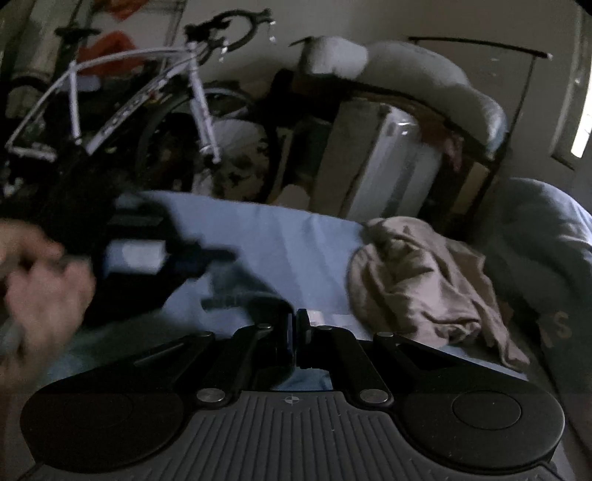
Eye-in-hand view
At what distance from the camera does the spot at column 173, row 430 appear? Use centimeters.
Roughly 4.3 centimeters.

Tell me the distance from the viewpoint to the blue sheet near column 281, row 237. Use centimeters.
It's roughly 45.5 centimeters from the lens.

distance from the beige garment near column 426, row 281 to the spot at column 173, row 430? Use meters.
That's roughly 0.377 meters.

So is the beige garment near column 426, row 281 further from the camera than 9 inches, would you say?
yes

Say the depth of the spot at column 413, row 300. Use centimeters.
About 32.4 centimeters.

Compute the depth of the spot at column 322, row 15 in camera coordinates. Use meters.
That's 1.258 meters.

